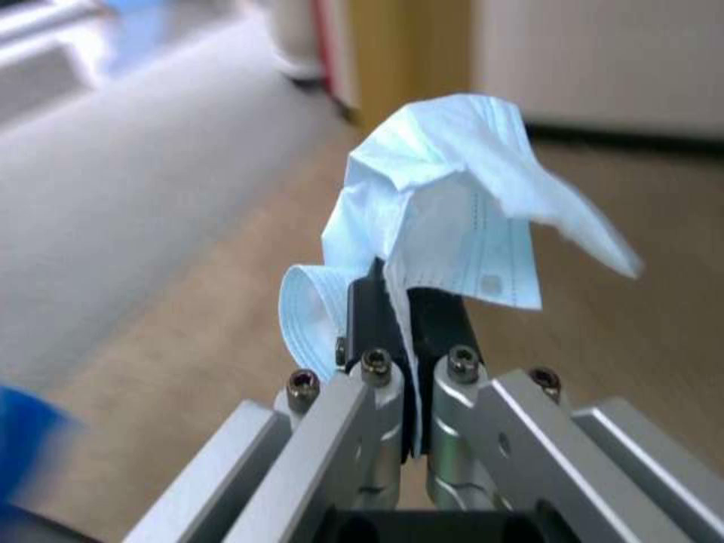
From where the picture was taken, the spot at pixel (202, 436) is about 59.6 centimeters away.
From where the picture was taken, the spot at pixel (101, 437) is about 63.2 centimeters away.
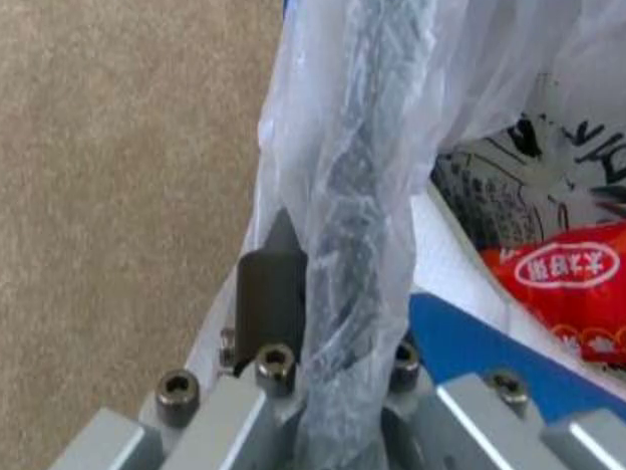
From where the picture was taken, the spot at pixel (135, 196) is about 46.1 centimeters away.
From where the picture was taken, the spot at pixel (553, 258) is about 23.6 centimeters away.
